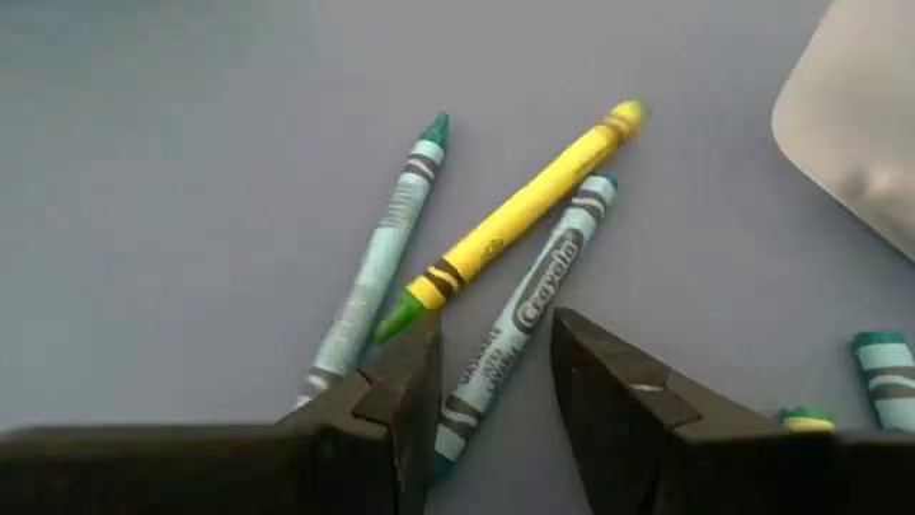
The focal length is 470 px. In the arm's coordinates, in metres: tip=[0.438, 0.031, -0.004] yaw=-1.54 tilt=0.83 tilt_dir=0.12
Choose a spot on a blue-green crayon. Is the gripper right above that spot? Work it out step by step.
Blue-green crayon: at (522, 303)
Spot straight below the gripper: (501, 334)
Gap right in the image ≈ 0.005 m
Gap up in the image ≈ 0.007 m
Image right, in the arm's axes = (cos(yaw), sin(yaw)) = (cos(-1.54), sin(-1.54)) = (0.031, -1.000)
Image up, in the arm's axes = (-sin(yaw), cos(yaw)) = (1.000, 0.031)
Move = gap right * image right + gap up * image up = 0.005 * (0.031, -1.000) + 0.007 * (1.000, 0.031) = (0.007, -0.005) m
New position = tip + move = (0.438, 0.031) + (0.007, -0.005) = (0.445, 0.026) m
Distance to move = sqrt(0.007^2 + (-0.005)^2) = 0.009 m
Lined up (within 0.02 m)? 0.009 < 0.02, so yes
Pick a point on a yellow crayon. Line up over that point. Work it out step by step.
Yellow crayon: at (511, 215)
Spot straight below the gripper: (501, 334)
Gap right in the image ≈ 0.004 m
Gap up in the image ≈ 0.029 m
Image right, in the arm's axes = (cos(yaw), sin(yaw)) = (cos(-1.54), sin(-1.54)) = (0.031, -1.000)
Image up, in the arm's axes = (-sin(yaw), cos(yaw)) = (1.000, 0.031)
Move = gap right * image right + gap up * image up = 0.004 * (0.031, -1.000) + 0.029 * (1.000, 0.031) = (0.029, -0.003) m
New position = tip + move = (0.438, 0.031) + (0.029, -0.003) = (0.467, 0.028) m
Distance to move = sqrt(0.029^2 + (-0.003)^2) = 0.029 m
Already lined up (within 0.02 m)? 0.029 >= 0.02, so no
